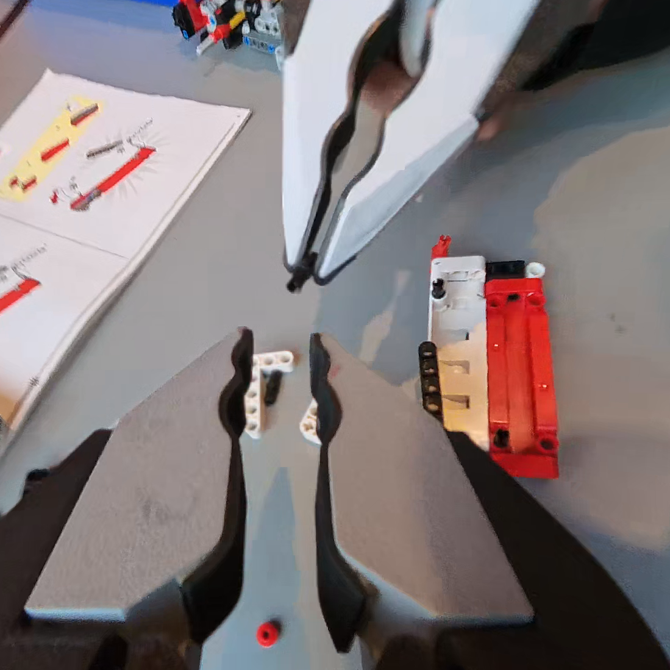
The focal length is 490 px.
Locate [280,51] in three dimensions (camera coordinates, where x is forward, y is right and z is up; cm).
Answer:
(34.8, -3.9, 18.7)

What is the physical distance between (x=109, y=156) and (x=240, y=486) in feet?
1.074

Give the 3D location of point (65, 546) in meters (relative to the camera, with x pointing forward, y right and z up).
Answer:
(0.066, -0.040, -0.031)

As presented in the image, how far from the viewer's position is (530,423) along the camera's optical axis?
7.90 inches

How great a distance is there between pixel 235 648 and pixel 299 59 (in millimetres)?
206

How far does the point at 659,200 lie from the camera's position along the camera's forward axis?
25.5 cm

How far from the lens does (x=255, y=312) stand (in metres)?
0.254

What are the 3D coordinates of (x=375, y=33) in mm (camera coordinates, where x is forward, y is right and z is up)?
(162, 11, 90)

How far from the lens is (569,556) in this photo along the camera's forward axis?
73 millimetres

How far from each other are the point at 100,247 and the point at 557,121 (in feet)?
0.878

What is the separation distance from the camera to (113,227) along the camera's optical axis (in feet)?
0.981

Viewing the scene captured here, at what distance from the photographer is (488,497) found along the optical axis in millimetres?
81

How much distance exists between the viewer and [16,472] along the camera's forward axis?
222 millimetres

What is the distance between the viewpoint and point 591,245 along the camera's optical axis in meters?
0.247

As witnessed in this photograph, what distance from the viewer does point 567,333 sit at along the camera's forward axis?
225 mm

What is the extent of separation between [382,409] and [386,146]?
90 mm
